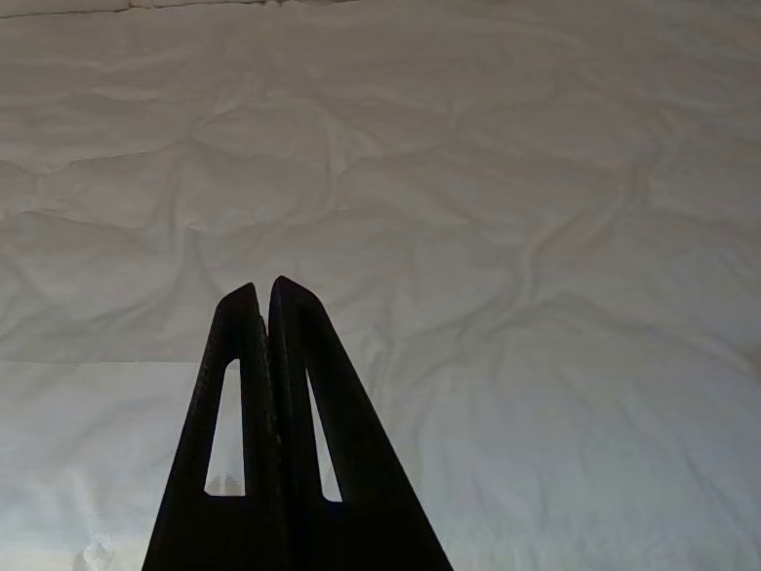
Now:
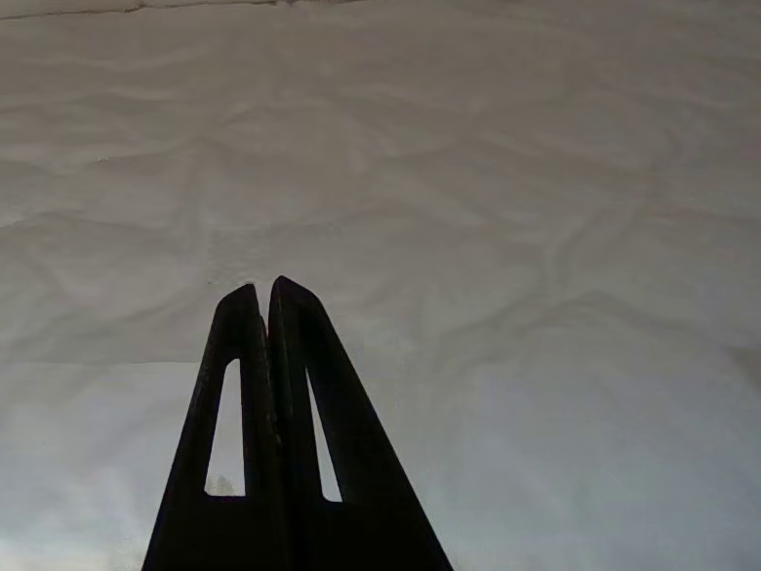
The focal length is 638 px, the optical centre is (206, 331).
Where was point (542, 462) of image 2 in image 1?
[508, 463]
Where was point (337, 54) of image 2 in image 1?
[324, 54]
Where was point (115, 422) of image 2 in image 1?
[82, 421]
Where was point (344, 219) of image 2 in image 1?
[322, 219]
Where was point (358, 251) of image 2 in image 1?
[334, 251]
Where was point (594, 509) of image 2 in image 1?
[559, 511]
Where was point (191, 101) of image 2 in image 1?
[176, 101]
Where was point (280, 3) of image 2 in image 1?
[270, 3]
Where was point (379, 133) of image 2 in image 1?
[361, 133]
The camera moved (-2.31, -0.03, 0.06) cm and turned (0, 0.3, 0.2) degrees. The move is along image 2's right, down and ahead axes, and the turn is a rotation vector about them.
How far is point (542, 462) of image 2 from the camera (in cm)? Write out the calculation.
Same point in image 1: (508, 463)
Lens distortion: small
Without the rotation = (508, 463) rotated by (0, -0.3, -0.2) degrees = (504, 462)
Parallax in x = 504 - 542 = -38 px
Pixels from centre = 504 - 206 = 298 px
Depth = (focal length · move right - pixels from centre · move ahead) / parallax = (638 · (-2.31) - 298 · 0.06) / (-38) = (-1473.78 - 17.88) / (-38) = -1491.66 / (-38) = 39.3 cm
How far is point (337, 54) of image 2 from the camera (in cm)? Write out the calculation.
Same point in image 1: (324, 54)
Lens distortion: small
Without the rotation = (324, 54) rotated by (0, -0.3, -0.2) degrees = (320, 54)
Parallax in x = 320 - 337 = -17 px
Pixels from centre = 320 - 206 = 114 px
Depth = (focal length · move right - pixels from centre · move ahead) / parallax = (638 · (-2.31) - 114 · 0.06) / (-17) = (-1473.78 - 6.84) / (-17) = -1480.62 / (-17) = 87.1 cm
